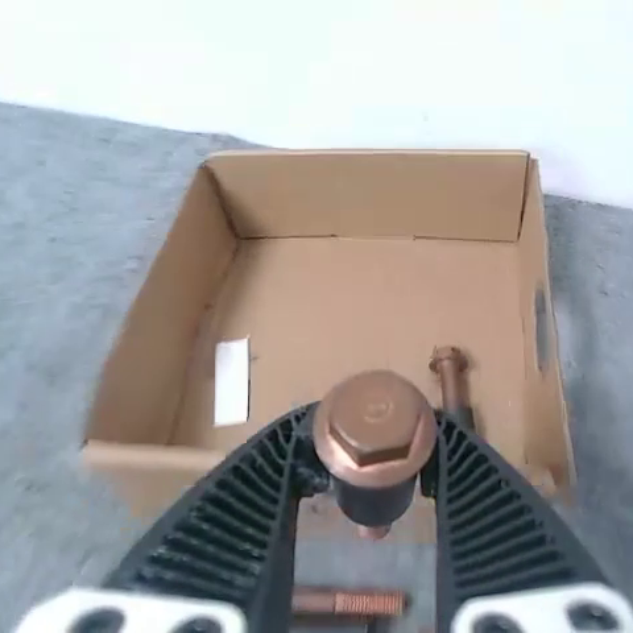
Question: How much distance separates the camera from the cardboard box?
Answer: About 37.1 cm.

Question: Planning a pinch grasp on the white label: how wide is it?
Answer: About 1.8 cm.

